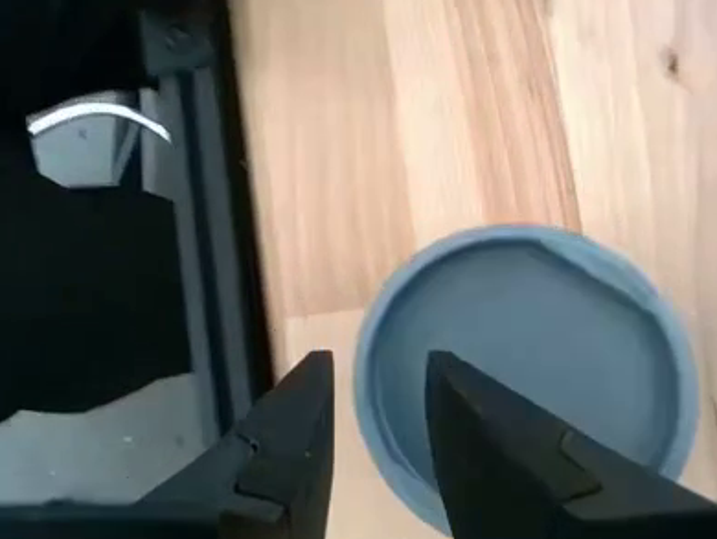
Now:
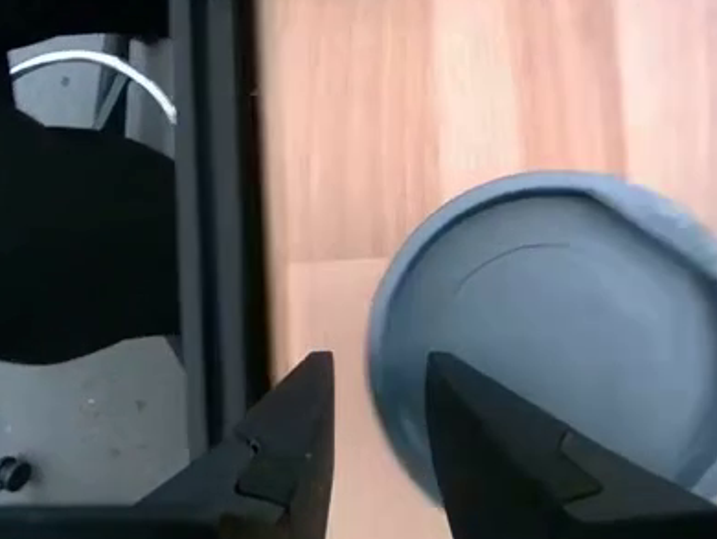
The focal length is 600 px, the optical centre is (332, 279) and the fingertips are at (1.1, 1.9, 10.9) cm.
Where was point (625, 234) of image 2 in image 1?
[572, 278]
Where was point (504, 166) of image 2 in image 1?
[467, 219]
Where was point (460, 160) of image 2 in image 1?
[429, 215]
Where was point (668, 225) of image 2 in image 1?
[607, 269]
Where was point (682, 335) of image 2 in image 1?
[626, 363]
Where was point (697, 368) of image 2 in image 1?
[641, 390]
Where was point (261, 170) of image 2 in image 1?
[254, 231]
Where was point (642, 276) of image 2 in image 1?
[589, 313]
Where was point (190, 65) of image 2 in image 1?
[184, 143]
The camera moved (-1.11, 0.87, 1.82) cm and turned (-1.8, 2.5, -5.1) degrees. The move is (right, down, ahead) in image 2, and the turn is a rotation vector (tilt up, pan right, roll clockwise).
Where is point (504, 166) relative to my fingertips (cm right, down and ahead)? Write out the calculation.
Same point in image 1: (467, 219)
Lens distortion: small
Without the rotation = (467, 219) rotated by (1.8, -2.5, 5.1) degrees = (446, 212)
Shift in x = 446 - 504 = -58 px
Pixels from centre = 446 - 332 = 114 px
Depth = (focal length * move right - pixels from centre * move ahead) / shift = (600 * (-1.11) - 114 * 1.82) / (-58) = (-666 - 207.48) / (-58) = -873.48 / (-58) = 15.1 cm
Right of the camera = (x - centre x) * depth / focal length = (504 - 332) * 15.1 / 600 = 4.3 cm
Down from the camera = (y - centre y) * depth / focal length = (166 - 279) * 15.1 / 600 = -2.8 cm
Offset = (right, down, depth) - fingertips = (4.3, -2.8, 15.1) - (1.1, 1.9, 10.9) = (3.2, -4.7, 4.2) cm
If I closed now, would that point be between the fingertips? no
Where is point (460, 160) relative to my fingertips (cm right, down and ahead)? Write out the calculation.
Same point in image 1: (429, 215)
Lens distortion: small
Without the rotation = (429, 215) rotated by (1.8, -2.5, 5.1) degrees = (409, 204)
Shift in x = 409 - 460 = -51 px
Pixels from centre = 409 - 332 = 77 px
Depth = (focal length * move right - pixels from centre * move ahead) / shift = (600 * (-1.11) - 77 * 1.82) / (-51) = (-666 - 140.14) / (-51) = -806.14 / (-51) = 15.8 cm
Right of the camera = (x - centre x) * depth / focal length = (460 - 332) * 15.8 / 600 = 3.4 cm
Down from the camera = (y - centre y) * depth / focal length = (160 - 279) * 15.8 / 600 = -3.1 cm
Offset = (right, down, depth) - fingertips = (3.4, -3.1, 15.8) - (1.1, 1.9, 10.9) = (2.3, -5.0, 4.9) cm
If I closed now, would that point be between the fingertips? no
